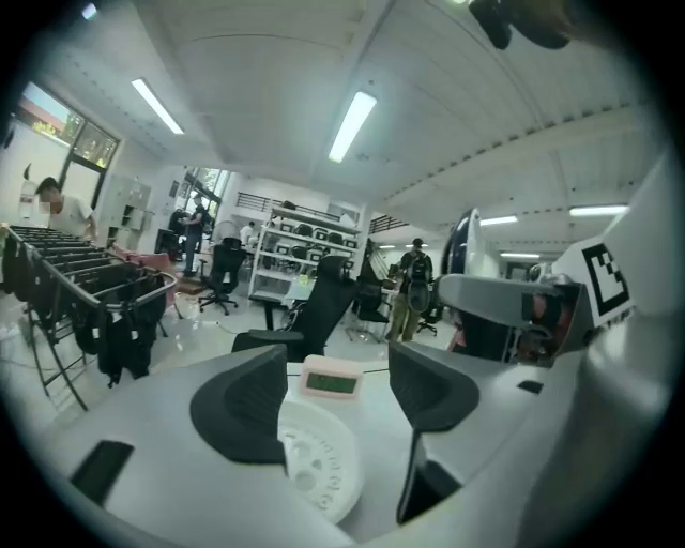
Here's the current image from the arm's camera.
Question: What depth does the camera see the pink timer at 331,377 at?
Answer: Roughly 12.3 inches from the viewpoint.

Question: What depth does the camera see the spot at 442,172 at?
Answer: Roughly 84.5 inches from the viewpoint.

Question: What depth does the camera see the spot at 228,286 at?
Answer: Roughly 82.0 inches from the viewpoint.

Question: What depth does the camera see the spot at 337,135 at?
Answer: Roughly 60.6 inches from the viewpoint.

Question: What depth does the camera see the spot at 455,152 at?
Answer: Roughly 64.8 inches from the viewpoint.

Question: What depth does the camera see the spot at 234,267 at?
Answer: Roughly 83.4 inches from the viewpoint.

